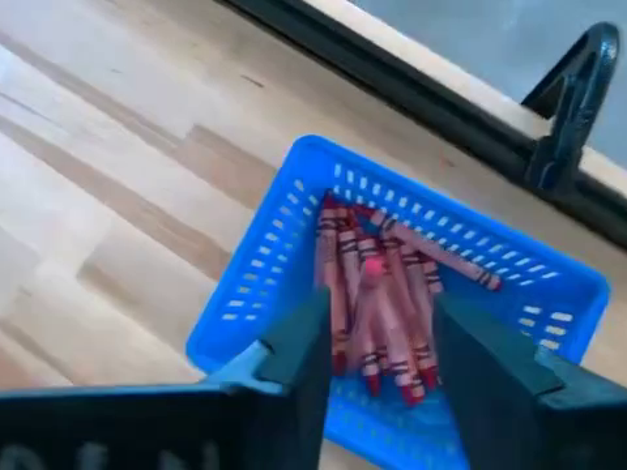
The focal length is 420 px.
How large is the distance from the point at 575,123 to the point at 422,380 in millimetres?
151

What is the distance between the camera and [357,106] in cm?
25.1

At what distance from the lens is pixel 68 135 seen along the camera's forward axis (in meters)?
0.267

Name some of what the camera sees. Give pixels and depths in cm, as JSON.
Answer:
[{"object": "blue basket", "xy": [241, 306], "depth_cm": 20.5}]

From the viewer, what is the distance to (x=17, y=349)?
0.254 meters

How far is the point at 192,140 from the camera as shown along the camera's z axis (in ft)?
0.850

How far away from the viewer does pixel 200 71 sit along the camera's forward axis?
0.264 meters

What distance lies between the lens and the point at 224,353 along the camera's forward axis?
199mm

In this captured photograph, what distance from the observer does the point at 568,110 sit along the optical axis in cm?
20.7

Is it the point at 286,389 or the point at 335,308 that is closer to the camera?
the point at 286,389

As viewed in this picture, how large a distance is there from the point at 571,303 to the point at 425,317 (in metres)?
0.071

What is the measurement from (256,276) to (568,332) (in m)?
0.145

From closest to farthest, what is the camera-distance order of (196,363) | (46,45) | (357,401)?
(196,363) < (357,401) < (46,45)

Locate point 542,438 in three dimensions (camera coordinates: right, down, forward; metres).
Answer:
(0.031, 0.028, 0.055)

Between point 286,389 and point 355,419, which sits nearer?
point 286,389

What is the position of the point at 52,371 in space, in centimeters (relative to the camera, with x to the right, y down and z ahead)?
(-14.5, 7.7, 25.1)

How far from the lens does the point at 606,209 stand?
214mm

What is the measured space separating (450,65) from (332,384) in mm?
191
